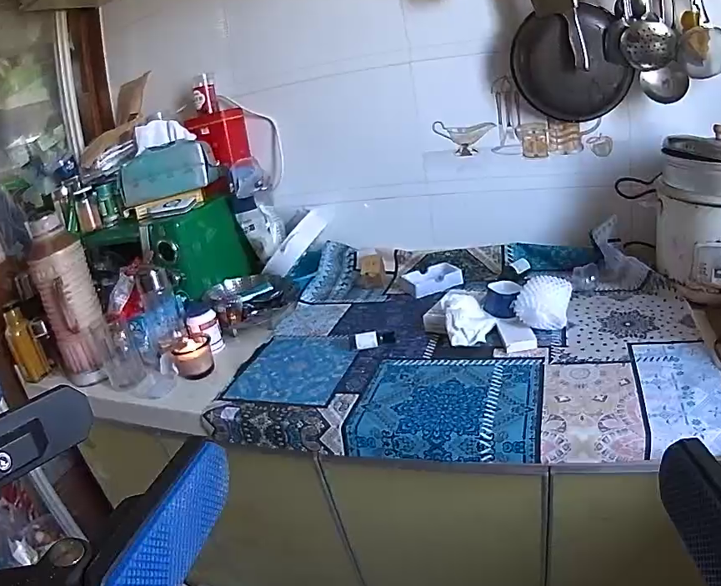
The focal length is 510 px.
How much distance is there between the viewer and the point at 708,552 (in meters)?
0.074

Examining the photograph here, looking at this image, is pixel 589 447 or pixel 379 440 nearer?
pixel 589 447

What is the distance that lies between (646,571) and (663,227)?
1.898 feet

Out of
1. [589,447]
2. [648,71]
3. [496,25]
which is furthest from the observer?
[496,25]

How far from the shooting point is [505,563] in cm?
70.2

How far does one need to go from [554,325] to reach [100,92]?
1.310 m

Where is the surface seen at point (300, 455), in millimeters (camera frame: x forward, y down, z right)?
(732, 238, -93)

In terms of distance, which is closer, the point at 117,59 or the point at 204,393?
the point at 204,393

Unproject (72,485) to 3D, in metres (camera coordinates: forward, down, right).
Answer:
(1.133, 0.490, -0.777)

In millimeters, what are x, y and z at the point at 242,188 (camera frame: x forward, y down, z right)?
(1020, -211, -244)

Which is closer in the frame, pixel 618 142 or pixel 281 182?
pixel 618 142

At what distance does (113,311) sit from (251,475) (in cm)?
39.7

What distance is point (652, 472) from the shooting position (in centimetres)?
54.5

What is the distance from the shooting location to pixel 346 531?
2.578ft

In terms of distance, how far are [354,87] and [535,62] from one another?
0.385 meters

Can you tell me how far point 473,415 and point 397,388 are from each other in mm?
131

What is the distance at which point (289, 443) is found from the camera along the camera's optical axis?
69.3cm

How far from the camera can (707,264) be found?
2.248 feet

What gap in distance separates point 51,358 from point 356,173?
793 millimetres

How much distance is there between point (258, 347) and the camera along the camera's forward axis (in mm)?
921

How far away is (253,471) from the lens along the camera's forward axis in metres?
0.792

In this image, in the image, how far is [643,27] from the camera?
0.699 meters

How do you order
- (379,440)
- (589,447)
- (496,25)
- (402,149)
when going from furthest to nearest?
(402,149) > (496,25) > (379,440) > (589,447)
